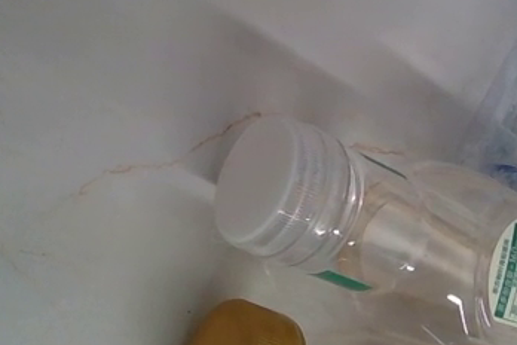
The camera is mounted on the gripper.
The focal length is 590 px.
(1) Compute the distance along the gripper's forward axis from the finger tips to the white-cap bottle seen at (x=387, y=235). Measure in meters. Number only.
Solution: 0.066
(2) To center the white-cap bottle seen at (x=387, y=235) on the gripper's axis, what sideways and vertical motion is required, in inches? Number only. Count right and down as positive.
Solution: (1.3, 1.3)
